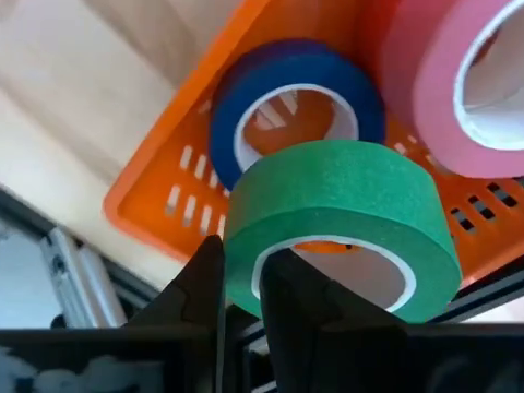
find the forward offset of the blue tape roll at column 297, row 99 from the fingertips along the approach axis
about 0.047 m
How far does the green tape roll at column 335, row 207 sit from the gripper fingertips?
about 0.039 m
Operator check: the blue tape roll at column 297, row 99 left or right of TCP?
right
